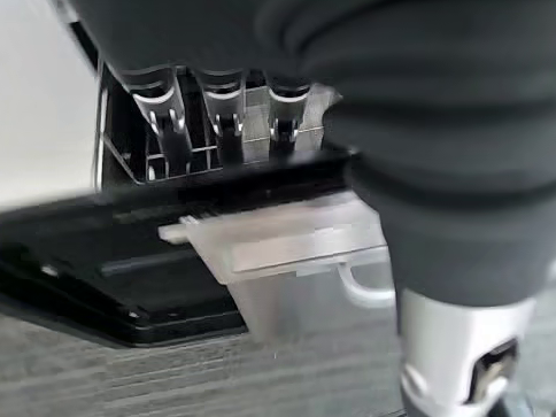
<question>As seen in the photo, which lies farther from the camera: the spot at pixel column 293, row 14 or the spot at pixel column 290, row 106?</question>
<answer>The spot at pixel column 290, row 106</answer>
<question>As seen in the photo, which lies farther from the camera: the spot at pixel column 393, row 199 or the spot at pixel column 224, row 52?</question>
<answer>The spot at pixel column 224, row 52</answer>
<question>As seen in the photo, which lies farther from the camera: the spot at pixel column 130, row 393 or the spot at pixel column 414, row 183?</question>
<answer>The spot at pixel column 130, row 393</answer>
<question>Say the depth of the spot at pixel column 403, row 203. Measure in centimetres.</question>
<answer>Approx. 5.9 cm</answer>
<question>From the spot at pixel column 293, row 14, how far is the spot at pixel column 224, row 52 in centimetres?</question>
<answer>Approx. 2.4 cm</answer>
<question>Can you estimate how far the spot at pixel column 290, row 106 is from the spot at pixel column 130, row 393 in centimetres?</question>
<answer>Approx. 72.9 cm</answer>
